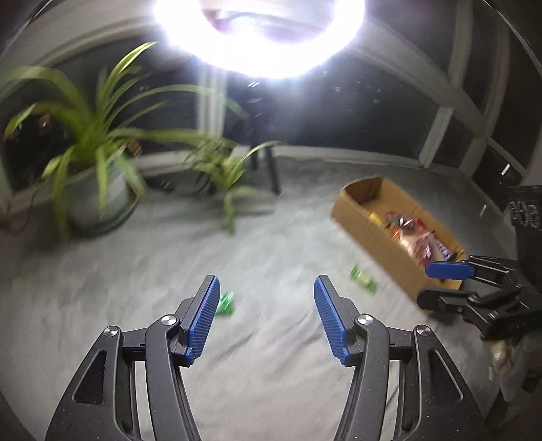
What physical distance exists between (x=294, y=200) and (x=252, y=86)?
0.22 metres

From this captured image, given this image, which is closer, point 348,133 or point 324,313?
point 324,313

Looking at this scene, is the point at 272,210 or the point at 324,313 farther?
the point at 272,210

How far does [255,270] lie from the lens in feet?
0.89

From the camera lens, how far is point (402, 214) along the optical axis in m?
0.39

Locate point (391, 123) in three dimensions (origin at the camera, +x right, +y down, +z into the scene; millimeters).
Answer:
(430, -351, 565)

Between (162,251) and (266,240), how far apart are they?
15.3cm

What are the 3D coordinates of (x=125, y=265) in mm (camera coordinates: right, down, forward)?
(-198, 56, 239)

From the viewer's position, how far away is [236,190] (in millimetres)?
387

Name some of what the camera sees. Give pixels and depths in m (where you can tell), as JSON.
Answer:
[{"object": "round pale pot", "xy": [94, 197], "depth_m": 0.224}, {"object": "glaring ring light", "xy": [259, 41]}, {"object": "smaller green plant", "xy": [224, 170], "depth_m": 0.291}]

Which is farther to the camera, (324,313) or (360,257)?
(360,257)

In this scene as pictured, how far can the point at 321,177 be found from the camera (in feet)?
1.54

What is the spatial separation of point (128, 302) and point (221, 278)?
0.419ft

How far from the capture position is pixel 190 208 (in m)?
0.34

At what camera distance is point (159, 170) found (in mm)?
406

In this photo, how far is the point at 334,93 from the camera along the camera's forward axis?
446mm

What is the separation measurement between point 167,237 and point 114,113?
8.49 inches

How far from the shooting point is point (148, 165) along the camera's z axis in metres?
0.40
